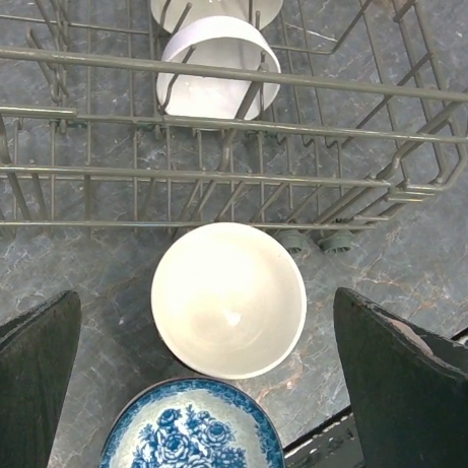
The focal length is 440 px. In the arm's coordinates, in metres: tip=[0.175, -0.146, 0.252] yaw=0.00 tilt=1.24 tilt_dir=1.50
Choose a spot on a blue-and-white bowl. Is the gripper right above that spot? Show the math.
Blue-and-white bowl: at (193, 437)
Where the gripper would land: (149, 364)
Gap right in the image ≈ 0.031 m
Gap up in the image ≈ -0.055 m
Image right, in the arm's axes = (cos(yaw), sin(yaw)) = (cos(0.00), sin(0.00)) = (1.000, 0.000)
Image up, in the arm's axes = (-sin(yaw), cos(yaw)) = (0.000, 1.000)
Move = gap right × image right + gap up × image up = 0.031 × (1.000, 0.000) + (-0.055) × (0.000, 1.000) = (0.031, -0.055) m
Goal = tip + move = (0.175, -0.146) + (0.031, -0.055) = (0.206, -0.201) m
Distance to move = √(0.031² + (-0.055)²) = 0.063 m
Lined up (within 0.02 m)? 0.063 ≥ 0.02, so no
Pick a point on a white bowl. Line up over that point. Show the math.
White bowl: at (226, 289)
Where the gripper would land: (149, 364)
Gap right in the image ≈ 0.059 m
Gap up in the image ≈ 0.057 m
Image right, in the arm's axes = (cos(yaw), sin(yaw)) = (cos(0.00), sin(0.00)) = (1.000, 0.000)
Image up, in the arm's axes = (-sin(yaw), cos(yaw)) = (0.000, 1.000)
Move = gap right × image right + gap up × image up = 0.059 × (1.000, 0.000) + 0.057 × (0.000, 1.000) = (0.059, 0.057) m
Goal = tip + move = (0.175, -0.146) + (0.059, 0.057) = (0.234, -0.089) m
Distance to move = √(0.059² + 0.057²) = 0.082 m
Lined up before the move (within 0.02 m)? 0.082 ≥ 0.02, so no
